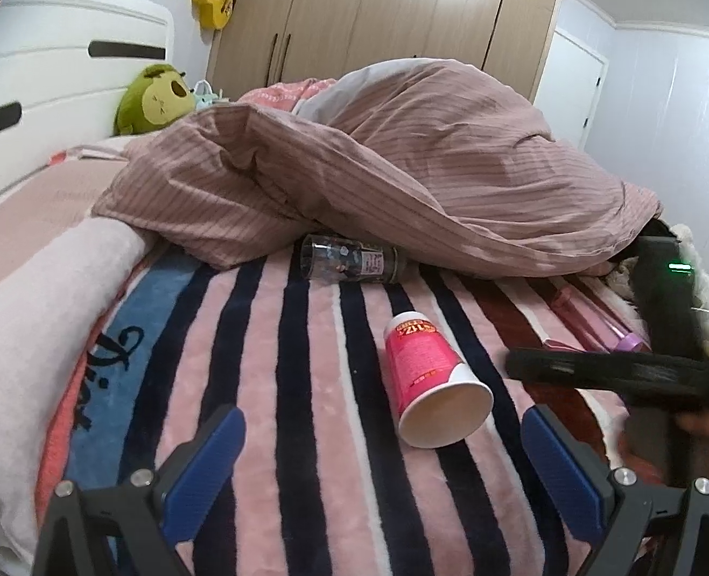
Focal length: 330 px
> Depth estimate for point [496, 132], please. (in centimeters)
49.2 cm
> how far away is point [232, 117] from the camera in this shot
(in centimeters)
38.0 cm
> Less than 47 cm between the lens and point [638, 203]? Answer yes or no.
no
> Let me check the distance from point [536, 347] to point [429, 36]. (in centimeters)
210.3 cm
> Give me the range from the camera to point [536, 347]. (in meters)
0.397 m
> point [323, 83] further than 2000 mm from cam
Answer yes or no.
no
